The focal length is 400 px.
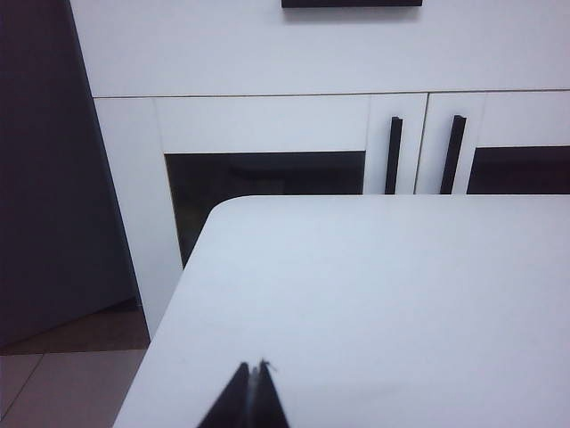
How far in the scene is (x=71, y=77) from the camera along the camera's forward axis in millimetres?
967

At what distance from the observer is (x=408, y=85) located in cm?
48.1

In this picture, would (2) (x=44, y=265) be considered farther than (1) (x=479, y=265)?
Yes

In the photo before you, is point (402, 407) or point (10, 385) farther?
point (10, 385)

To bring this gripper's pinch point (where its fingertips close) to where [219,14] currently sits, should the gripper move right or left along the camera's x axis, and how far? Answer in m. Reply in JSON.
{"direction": "left", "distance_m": 0.070}

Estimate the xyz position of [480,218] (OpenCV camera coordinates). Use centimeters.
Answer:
(20.5, 0.3, 44.2)

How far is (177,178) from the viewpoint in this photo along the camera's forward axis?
0.534 meters

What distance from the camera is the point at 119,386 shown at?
1125 mm

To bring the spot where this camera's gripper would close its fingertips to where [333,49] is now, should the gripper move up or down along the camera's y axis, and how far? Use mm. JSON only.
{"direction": "up", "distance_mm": 226}

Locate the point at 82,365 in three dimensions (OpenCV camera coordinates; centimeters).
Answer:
(-61.8, 44.1, 119.6)

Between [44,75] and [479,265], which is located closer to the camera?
[479,265]

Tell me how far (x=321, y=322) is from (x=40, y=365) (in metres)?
1.236

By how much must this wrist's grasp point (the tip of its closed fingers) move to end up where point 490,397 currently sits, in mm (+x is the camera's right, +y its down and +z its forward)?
(126, 70, 146)

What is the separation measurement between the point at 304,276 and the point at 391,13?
0.306m

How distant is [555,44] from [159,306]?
0.627 metres

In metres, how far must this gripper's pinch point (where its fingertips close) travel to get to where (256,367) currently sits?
0.178

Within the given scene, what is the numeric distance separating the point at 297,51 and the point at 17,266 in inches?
43.66

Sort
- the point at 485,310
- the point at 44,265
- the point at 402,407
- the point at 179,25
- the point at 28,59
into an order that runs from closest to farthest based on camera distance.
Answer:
the point at 402,407 < the point at 485,310 < the point at 179,25 < the point at 28,59 < the point at 44,265

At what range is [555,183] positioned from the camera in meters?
0.546

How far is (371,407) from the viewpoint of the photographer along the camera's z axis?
23.6cm

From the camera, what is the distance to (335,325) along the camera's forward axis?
0.969 ft

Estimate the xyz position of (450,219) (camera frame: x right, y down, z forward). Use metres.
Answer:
(0.171, 0.005, 0.439)

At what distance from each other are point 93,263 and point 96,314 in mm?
264

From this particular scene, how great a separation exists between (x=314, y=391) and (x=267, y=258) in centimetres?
15.1

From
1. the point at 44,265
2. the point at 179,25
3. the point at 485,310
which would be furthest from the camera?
the point at 44,265

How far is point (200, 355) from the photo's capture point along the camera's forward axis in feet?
0.890

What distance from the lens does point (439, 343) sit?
0.279 metres
